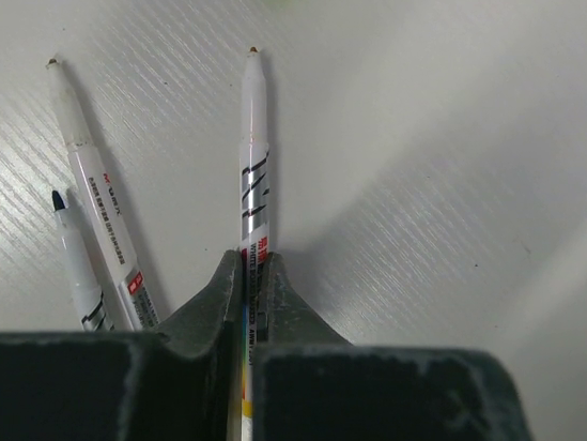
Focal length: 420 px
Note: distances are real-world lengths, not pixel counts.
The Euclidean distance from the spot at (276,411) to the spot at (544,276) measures 16.5cm.
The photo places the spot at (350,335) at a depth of 16.0cm.
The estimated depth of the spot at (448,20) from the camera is 14.4cm.
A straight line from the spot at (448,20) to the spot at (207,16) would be 8.2cm long.
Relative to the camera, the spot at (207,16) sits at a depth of 13.7cm.
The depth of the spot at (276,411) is 3.1cm.
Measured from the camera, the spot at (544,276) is 16.4cm away.
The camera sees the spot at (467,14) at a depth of 14.5cm.
